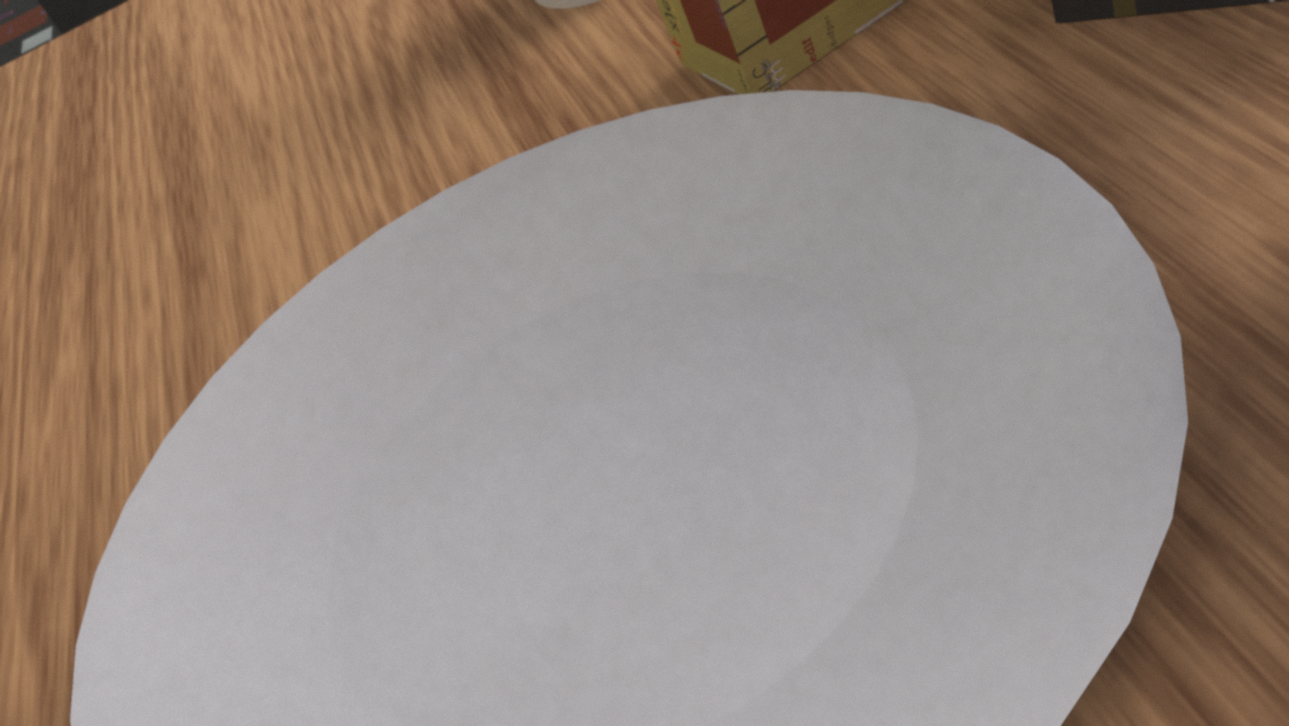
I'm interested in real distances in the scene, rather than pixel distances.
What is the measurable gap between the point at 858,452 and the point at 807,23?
0.142m

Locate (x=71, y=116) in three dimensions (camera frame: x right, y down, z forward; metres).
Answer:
(-0.220, -0.095, 0.508)

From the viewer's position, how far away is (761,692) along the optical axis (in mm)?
209

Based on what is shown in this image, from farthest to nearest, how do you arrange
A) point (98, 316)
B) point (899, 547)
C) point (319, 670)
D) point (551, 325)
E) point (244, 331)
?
point (98, 316), point (244, 331), point (551, 325), point (319, 670), point (899, 547)

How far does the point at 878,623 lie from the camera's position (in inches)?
8.15

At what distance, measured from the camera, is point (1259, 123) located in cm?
26.7

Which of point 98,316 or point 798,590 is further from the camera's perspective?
point 98,316

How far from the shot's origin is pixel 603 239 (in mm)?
305

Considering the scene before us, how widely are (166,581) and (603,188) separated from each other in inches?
5.11

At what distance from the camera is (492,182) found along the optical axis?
0.322 m

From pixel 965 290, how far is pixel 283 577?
14.5 centimetres

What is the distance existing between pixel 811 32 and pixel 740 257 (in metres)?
0.082

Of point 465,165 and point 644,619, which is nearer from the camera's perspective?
point 644,619

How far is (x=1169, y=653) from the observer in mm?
194

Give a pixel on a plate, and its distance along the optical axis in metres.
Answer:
(671, 446), 0.256 metres

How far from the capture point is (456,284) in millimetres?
310

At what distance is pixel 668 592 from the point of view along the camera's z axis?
230 millimetres

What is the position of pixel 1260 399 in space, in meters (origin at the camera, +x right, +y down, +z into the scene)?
(0.102, 0.006, 0.220)
